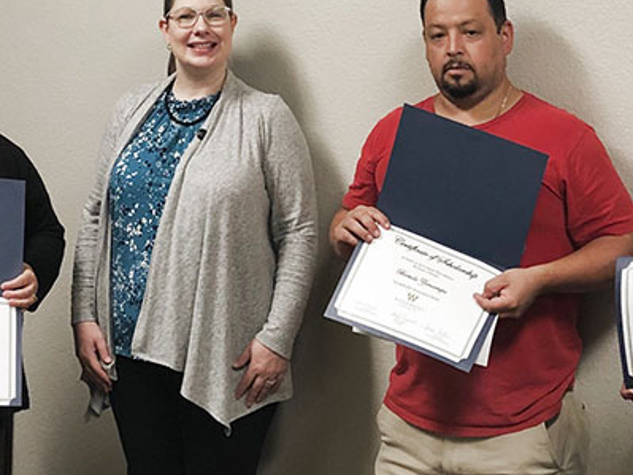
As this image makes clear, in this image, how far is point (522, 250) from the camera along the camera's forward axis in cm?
198

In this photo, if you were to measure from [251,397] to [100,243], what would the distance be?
1.54 feet

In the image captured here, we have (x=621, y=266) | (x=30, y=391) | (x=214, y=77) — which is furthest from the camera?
(x=30, y=391)

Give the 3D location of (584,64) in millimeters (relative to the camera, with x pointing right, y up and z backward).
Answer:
(536, 349, -2324)

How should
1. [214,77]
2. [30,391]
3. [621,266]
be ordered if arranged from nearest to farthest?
[621,266], [214,77], [30,391]

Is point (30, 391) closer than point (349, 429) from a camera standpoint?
No

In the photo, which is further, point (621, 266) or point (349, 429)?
point (349, 429)

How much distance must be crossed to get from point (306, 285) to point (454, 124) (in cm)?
54

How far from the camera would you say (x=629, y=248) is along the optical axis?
2.09m

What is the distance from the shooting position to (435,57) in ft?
6.90

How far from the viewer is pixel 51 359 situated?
10.3 ft

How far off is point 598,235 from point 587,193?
0.08 meters

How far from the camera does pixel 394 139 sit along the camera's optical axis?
2174 millimetres

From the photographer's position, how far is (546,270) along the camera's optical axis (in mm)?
2010

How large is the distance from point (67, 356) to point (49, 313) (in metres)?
0.13

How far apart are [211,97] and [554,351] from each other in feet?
2.80

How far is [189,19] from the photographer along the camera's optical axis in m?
2.29

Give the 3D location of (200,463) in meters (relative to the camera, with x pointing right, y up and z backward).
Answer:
(-0.25, -0.48, -2.40)

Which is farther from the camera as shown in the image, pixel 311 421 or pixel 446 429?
pixel 311 421

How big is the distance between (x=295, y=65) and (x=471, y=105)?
2.04 feet

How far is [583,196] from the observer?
6.81 ft

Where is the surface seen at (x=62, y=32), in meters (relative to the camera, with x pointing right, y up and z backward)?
(-0.69, 0.56, -3.02)

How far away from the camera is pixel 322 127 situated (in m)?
2.63
